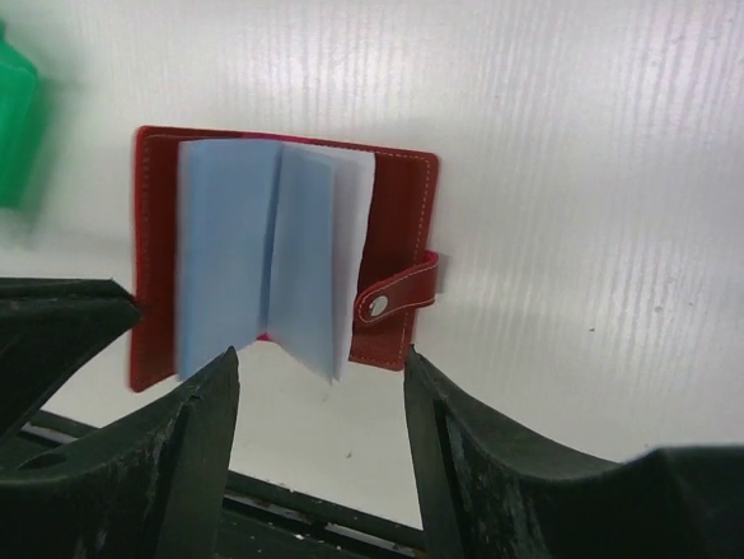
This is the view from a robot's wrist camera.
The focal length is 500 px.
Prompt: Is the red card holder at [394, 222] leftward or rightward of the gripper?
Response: right

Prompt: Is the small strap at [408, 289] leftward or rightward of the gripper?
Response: right

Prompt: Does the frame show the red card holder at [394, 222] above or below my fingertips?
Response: above

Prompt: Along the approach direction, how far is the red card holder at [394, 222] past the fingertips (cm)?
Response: 9

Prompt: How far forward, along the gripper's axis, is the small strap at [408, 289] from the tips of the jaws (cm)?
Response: 6

